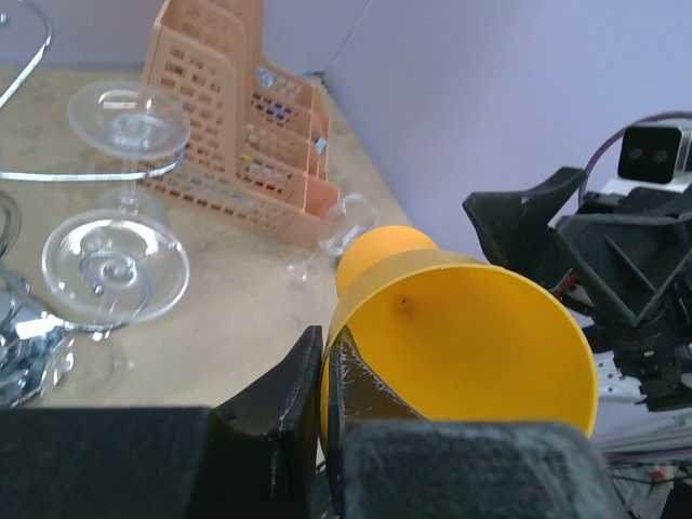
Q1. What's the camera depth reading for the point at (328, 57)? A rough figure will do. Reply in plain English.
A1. The range from the camera to the point at (328, 57) is 1.01 meters.

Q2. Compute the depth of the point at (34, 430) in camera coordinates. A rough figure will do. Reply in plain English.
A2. Looking through the camera, the point at (34, 430) is about 0.03 meters away.

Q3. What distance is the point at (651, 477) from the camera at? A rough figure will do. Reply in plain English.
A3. The camera is separated from the point at (651, 477) by 0.95 meters.

